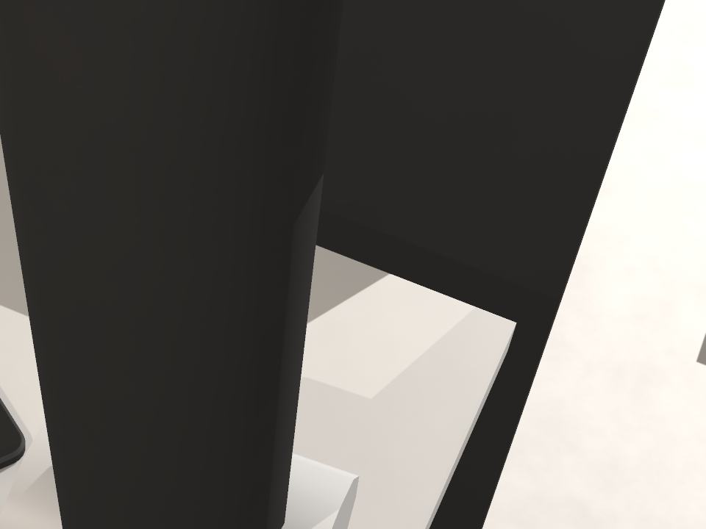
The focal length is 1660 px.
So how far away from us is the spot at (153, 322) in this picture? 41.7 centimeters
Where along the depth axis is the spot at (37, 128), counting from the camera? 36.7 centimeters
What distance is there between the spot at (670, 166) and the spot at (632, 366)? 31.8 centimeters
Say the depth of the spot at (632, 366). 175.9 centimeters
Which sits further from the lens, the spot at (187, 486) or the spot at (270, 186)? The spot at (187, 486)
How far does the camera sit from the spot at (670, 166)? 197.0 centimeters
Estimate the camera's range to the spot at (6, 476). 81.7 centimeters
